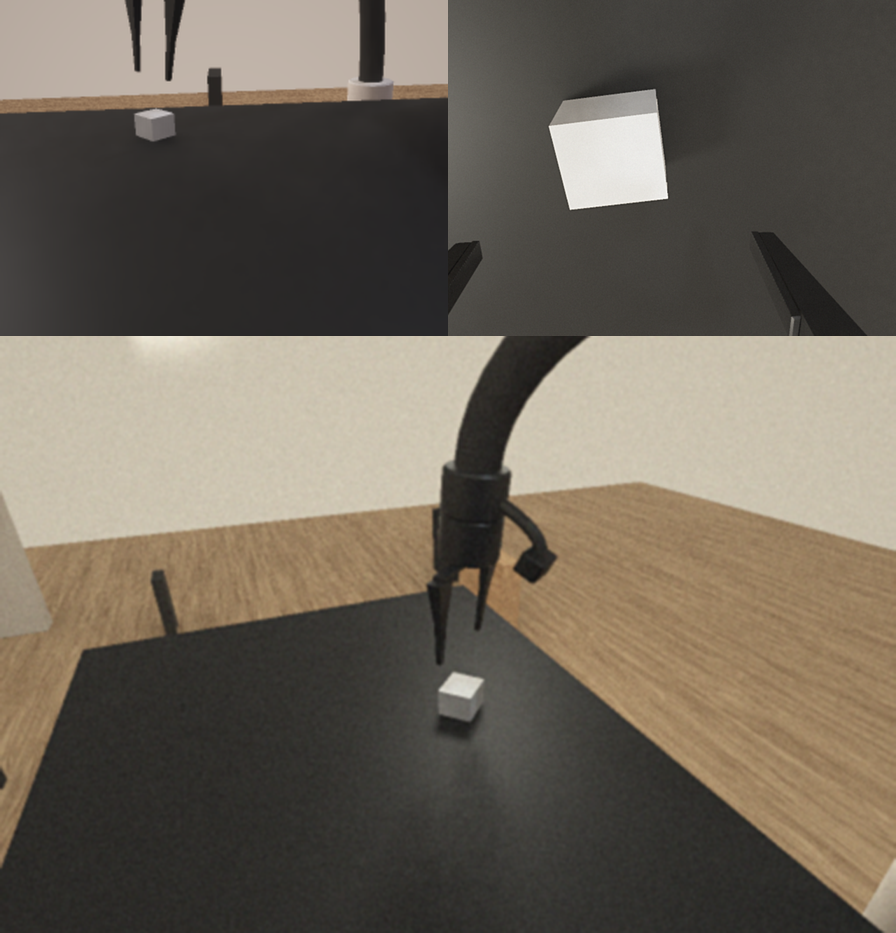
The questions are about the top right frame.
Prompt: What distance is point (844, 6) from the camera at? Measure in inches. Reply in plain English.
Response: The estimated depth of point (844, 6) from the camera is 7.8 inches.

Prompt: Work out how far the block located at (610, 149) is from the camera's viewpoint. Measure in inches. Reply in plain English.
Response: The camera depth at the block located at (610, 149) is 7.4 inches.

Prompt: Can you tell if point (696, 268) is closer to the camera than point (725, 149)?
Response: nope

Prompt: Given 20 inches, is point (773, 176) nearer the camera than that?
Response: yep

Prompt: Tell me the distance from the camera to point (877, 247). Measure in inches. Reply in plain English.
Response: Point (877, 247) sits 10.4 inches from the camera.

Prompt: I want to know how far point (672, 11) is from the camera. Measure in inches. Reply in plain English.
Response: The camera is separated from point (672, 11) by 7.7 inches.

